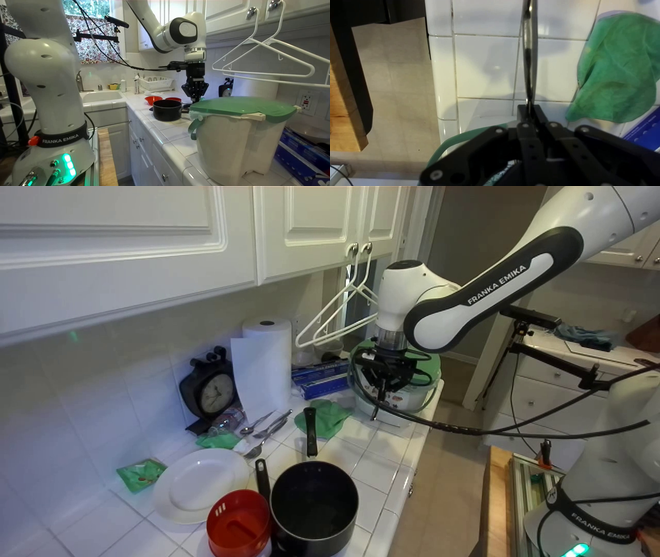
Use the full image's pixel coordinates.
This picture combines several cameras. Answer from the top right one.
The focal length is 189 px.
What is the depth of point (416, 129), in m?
1.562
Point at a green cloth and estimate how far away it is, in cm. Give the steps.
Location: (618, 72)
Opposite edges: (607, 120), (633, 12)
Apparent size = √((633 - 607)² + (120 - 12)²) = 111 px
True size ≈ 18.2 cm
Distance from the camera = focal length × true size / apparent size = 189 × 18.2 / 111 = 31.0 cm
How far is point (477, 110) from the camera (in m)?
0.357
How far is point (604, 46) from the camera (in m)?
0.293
